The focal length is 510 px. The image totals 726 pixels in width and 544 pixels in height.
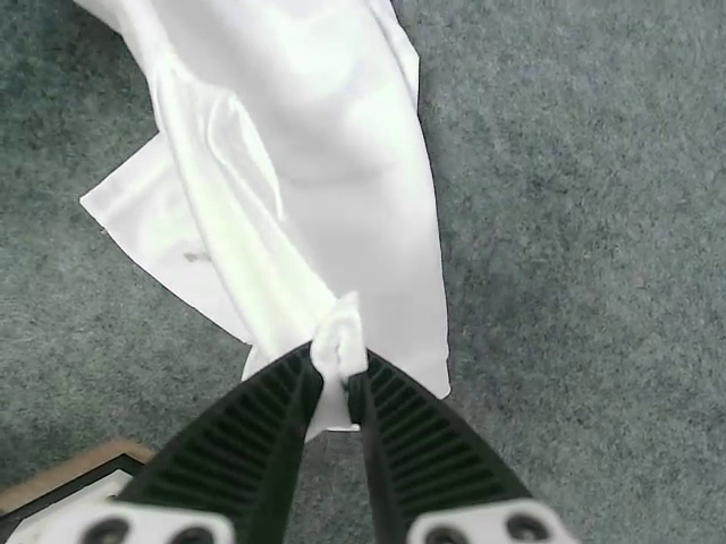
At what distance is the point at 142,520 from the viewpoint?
0.237 feet

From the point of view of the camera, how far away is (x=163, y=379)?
250 millimetres

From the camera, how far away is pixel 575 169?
29.8 cm

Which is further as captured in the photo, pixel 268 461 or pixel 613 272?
pixel 613 272

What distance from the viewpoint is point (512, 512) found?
7.7cm

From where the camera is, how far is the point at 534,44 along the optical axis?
0.29 metres

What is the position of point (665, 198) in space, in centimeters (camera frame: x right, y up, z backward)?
(17.8, 4.5, -31.3)

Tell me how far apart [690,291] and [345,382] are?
0.922ft

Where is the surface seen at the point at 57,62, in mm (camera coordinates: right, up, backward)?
(-145, 96, -234)

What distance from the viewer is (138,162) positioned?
9.58 inches

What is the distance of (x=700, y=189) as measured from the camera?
31.9 centimetres

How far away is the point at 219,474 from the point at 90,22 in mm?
237

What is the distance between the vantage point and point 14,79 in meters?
0.23

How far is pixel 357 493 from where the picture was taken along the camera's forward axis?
27.6 cm

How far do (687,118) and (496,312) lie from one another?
17.2 cm

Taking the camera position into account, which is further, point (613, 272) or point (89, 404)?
point (613, 272)

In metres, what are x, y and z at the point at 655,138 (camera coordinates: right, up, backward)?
(0.170, 0.081, -0.310)

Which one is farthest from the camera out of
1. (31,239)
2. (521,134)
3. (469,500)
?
(521,134)

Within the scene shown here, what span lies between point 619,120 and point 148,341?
0.946ft

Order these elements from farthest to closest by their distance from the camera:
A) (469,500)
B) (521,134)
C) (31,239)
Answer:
(521,134) > (31,239) > (469,500)

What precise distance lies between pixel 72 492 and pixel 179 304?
0.321ft

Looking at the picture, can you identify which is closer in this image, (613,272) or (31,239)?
(31,239)

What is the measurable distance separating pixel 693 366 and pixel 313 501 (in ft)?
0.81
